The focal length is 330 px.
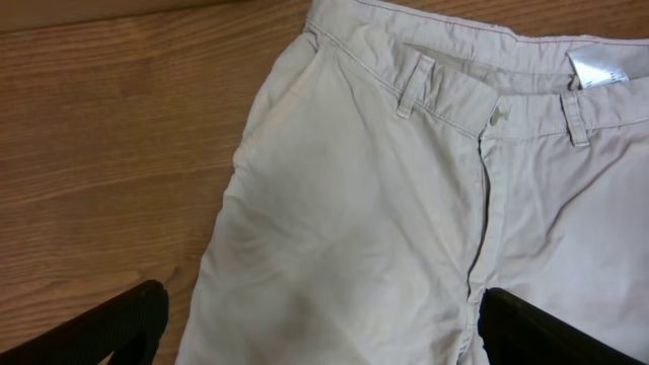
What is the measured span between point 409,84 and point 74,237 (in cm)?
36.6

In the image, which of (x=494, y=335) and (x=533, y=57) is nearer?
(x=494, y=335)

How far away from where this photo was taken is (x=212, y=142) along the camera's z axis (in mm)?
327

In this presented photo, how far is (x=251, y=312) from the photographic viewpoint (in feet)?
1.041

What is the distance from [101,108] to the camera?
33.0cm

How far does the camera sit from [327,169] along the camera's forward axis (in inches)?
12.79

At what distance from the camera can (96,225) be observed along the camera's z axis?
0.323 m

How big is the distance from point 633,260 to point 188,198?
439 millimetres

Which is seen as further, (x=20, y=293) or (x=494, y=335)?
(x=20, y=293)

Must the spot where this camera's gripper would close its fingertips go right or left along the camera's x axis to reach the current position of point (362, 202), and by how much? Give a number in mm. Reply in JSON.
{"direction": "right", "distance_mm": 37}

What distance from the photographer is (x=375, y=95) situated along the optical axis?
0.329m

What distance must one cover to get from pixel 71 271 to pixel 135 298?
320 millimetres

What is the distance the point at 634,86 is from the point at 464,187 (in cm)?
20.0

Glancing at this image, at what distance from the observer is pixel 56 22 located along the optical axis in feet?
1.083

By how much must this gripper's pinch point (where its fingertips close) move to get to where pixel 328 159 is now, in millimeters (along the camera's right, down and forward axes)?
(3, -57, 230)

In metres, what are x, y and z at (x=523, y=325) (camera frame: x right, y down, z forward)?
(0.046, 0.033, 0.075)

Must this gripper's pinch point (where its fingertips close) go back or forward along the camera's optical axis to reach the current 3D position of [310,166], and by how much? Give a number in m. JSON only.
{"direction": "forward", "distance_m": 0.230}

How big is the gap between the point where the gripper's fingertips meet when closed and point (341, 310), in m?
0.239

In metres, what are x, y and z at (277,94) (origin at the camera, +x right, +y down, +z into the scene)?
(-0.049, -0.089, 0.330)

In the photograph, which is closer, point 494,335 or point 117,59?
point 494,335

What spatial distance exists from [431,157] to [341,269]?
5.53 inches

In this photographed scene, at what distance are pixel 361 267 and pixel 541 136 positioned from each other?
8.69 inches

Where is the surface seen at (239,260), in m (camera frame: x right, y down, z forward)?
(-0.084, 0.075, 0.320)

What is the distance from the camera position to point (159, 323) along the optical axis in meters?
0.092

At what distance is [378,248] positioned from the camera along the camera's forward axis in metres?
0.320
